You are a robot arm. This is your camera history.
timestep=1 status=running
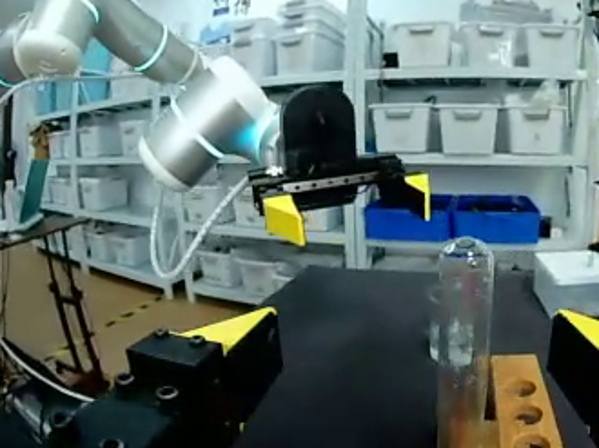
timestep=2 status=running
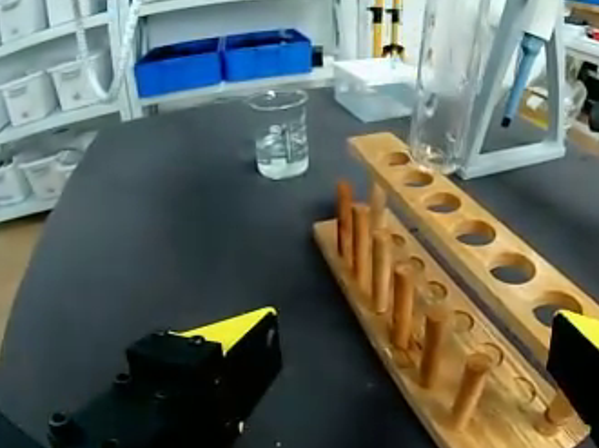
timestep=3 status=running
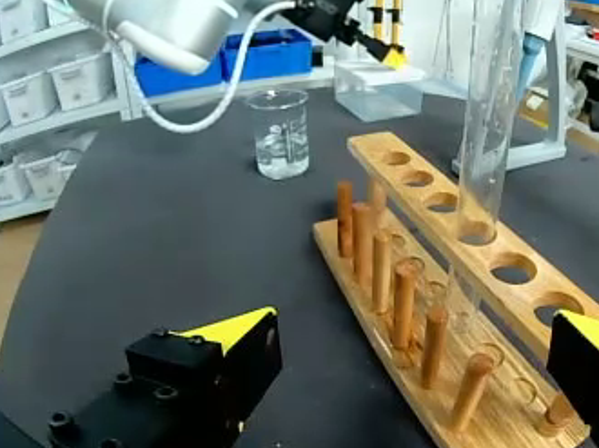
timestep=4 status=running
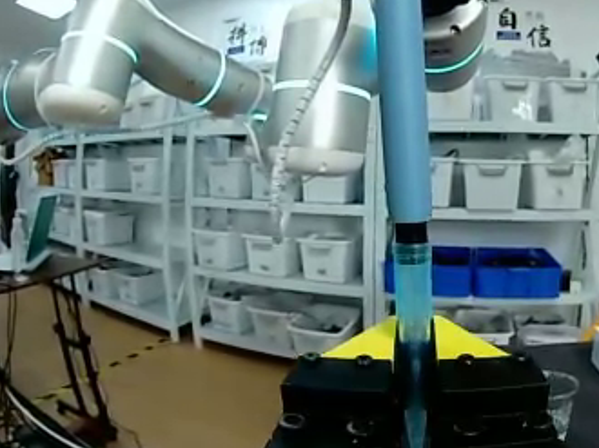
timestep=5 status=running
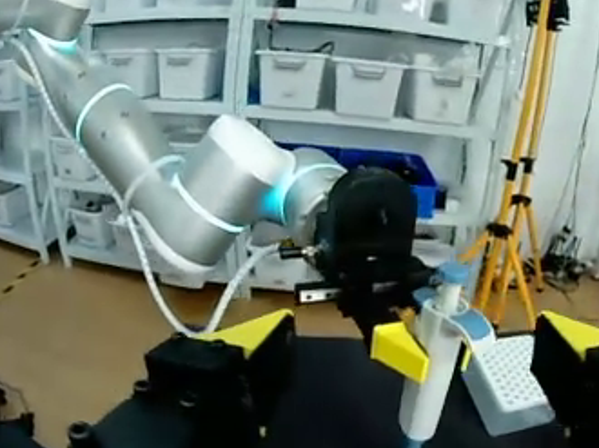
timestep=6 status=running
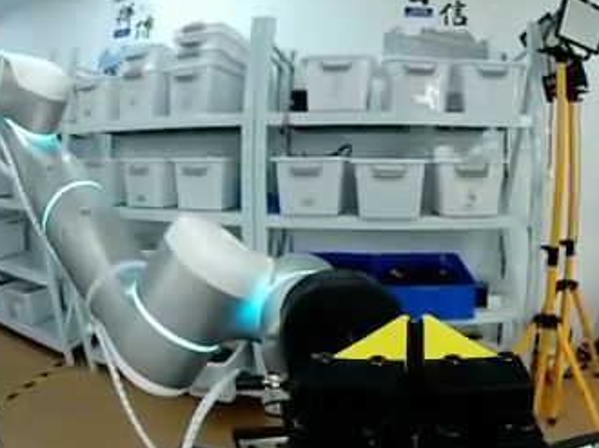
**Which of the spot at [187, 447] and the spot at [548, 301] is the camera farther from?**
the spot at [548, 301]

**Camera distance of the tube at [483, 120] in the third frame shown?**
roughly 0.14 m

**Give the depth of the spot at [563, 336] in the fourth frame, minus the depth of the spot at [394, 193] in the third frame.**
1.32 m

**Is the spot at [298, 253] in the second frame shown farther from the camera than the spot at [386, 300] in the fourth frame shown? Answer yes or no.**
no

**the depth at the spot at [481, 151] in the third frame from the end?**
roughly 1.93 m

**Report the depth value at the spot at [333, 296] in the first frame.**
roughly 0.64 m

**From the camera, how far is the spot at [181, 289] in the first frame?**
roughly 2.74 m

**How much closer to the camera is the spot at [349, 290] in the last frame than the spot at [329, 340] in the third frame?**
0.04 m

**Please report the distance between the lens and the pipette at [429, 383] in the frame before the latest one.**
roughly 0.21 m

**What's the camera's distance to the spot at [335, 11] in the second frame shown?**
roughly 2.03 m

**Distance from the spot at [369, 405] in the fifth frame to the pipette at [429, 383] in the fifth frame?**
roughly 0.30 m

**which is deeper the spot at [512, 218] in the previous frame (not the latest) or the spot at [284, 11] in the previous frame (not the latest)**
the spot at [512, 218] in the previous frame (not the latest)

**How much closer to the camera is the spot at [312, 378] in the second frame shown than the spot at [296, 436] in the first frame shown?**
0.09 m

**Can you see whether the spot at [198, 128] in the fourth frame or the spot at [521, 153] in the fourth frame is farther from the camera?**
the spot at [198, 128] in the fourth frame

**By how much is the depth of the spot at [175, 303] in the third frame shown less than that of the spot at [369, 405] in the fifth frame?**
0.19 m

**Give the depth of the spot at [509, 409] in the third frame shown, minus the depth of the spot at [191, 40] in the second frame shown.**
-1.83 m

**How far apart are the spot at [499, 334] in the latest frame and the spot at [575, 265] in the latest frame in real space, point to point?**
roughly 0.65 m

